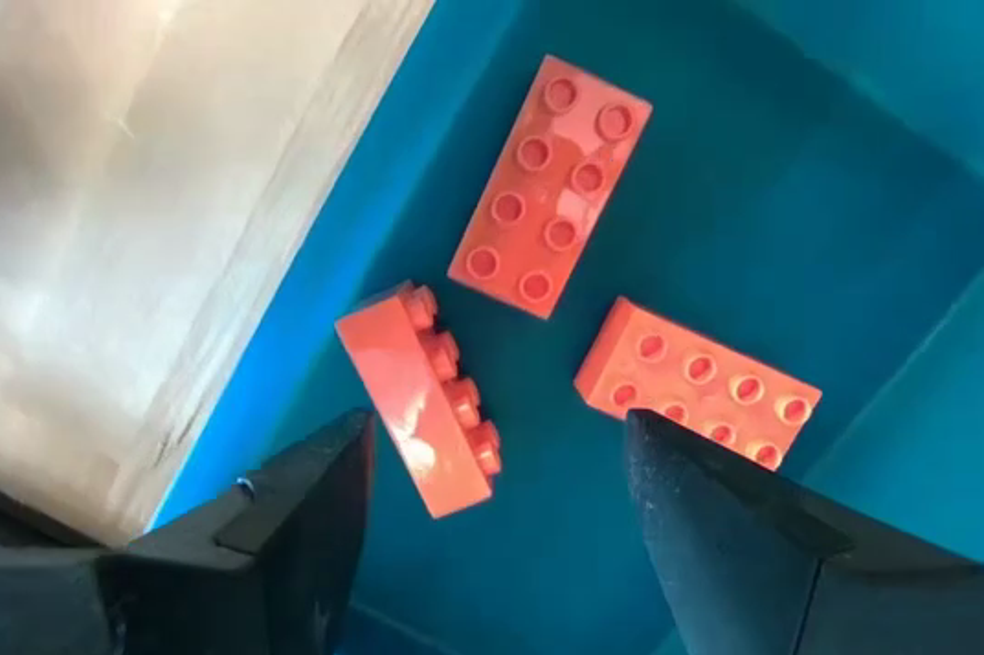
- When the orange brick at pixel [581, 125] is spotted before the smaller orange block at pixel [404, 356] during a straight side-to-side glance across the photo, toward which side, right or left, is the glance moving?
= left
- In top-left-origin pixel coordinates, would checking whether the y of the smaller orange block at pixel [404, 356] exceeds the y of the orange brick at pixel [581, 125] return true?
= yes
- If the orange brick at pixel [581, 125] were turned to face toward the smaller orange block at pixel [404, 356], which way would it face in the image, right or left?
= left
